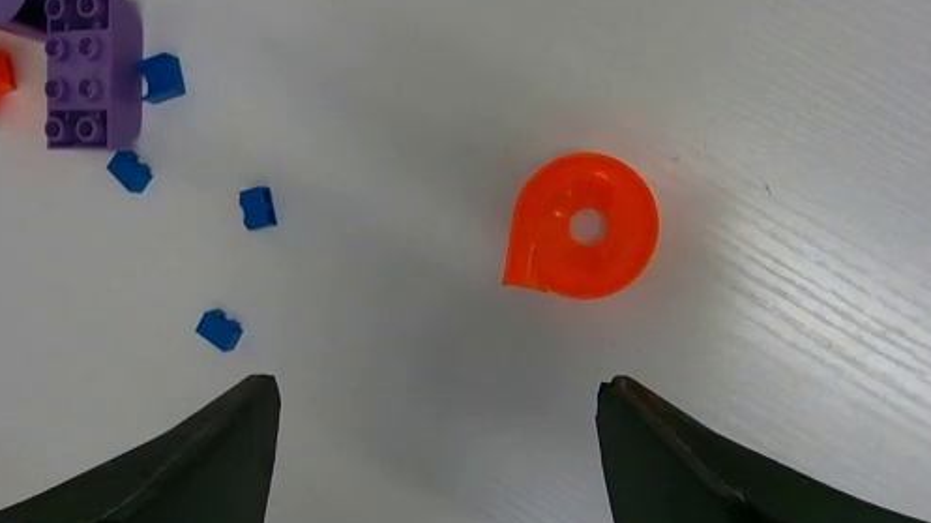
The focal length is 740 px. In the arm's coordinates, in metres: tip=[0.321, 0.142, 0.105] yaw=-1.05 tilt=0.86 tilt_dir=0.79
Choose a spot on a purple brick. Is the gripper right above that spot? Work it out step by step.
Purple brick: at (92, 25)
Where the gripper would land: (541, 335)
Offset right in the picture: about -0.174 m
Offset up in the picture: about 0.122 m
Picture right, in the arm's axes = (cos(yaw), sin(yaw)) = (cos(-1.05), sin(-1.05)) = (0.498, -0.867)
Picture up, in the arm's axes = (-sin(yaw), cos(yaw)) = (0.867, 0.498)
Move = offset right * picture right + offset up * picture up = -0.174 * (0.498, -0.867) + 0.122 * (0.867, 0.498) = (0.019, 0.212) m
New position = tip + move = (0.321, 0.142) + (0.019, 0.212) = (0.340, 0.354) m
Length of the move = sqrt(0.019^2 + 0.212^2) = 0.213 m
Lined up (within 0.02 m)? 0.213 >= 0.02, so no
